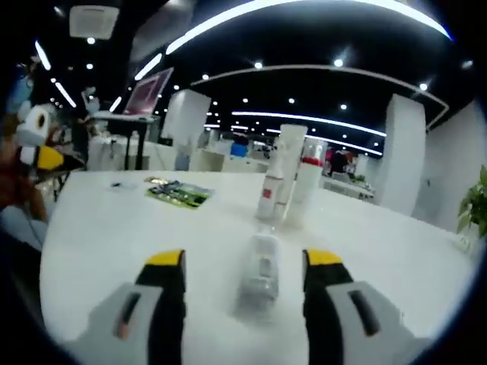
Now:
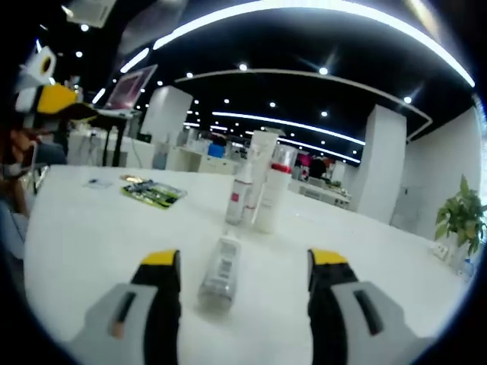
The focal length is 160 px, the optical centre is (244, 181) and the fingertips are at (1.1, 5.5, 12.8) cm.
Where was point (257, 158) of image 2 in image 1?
[287, 153]
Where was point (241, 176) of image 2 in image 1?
[273, 171]
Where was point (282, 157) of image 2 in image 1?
[313, 151]
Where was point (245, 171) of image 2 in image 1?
[276, 166]
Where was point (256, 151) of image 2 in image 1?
[286, 146]
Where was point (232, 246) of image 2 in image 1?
[269, 243]
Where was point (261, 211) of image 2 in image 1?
[292, 207]
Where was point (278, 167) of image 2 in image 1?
[310, 161]
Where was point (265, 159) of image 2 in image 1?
[295, 153]
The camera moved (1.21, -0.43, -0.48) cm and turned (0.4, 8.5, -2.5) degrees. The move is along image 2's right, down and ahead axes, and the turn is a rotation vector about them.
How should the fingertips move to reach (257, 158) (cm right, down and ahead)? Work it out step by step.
Match in image 1: (287, 153)
Lens distortion: small
With the camera's turn undone = (287, 153) rotated by (-0.4, -8.5, 2.5) degrees = (263, 156)
Shift in x = 263 - 257 = 6 px, too small to triangulate
Estimated depth: about 29.5 cm
Right of the camera = (x - centre x) * depth / focal length = (257 - 244) * 29.5 / 160 = 2.4 cm
Down from the camera = (y - centre y) * depth / focal length = (158 - 181) * 29.5 / 160 = -4.2 cm
Offset = (right, down, depth) - fingertips = (2.4, -4.2, 29.5) - (1.1, 5.5, 12.8) = (1.3, -9.7, 16.7) cm
Is that point where the fingertips would close? no
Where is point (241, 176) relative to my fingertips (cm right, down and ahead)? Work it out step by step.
Match in image 1: (273, 171)
Lens distortion: small
With the camera's turn undone = (273, 171) rotated by (-0.4, -8.5, 2.5) degrees = (249, 173)
Shift in x = 249 - 241 = 8 px, too small to triangulate
Estimated depth: about 28.4 cm
Right of the camera = (x - centre x) * depth / focal length = (241 - 244) * 28.4 / 160 = -0.5 cm
Down from the camera = (y - centre y) * depth / focal length = (176 - 181) * 28.4 / 160 = -0.9 cm
Offset = (right, down, depth) - fingertips = (-0.5, -0.9, 28.4) - (1.1, 5.5, 12.8) = (-1.6, -6.4, 15.6) cm
Is that point where the fingertips would close? no
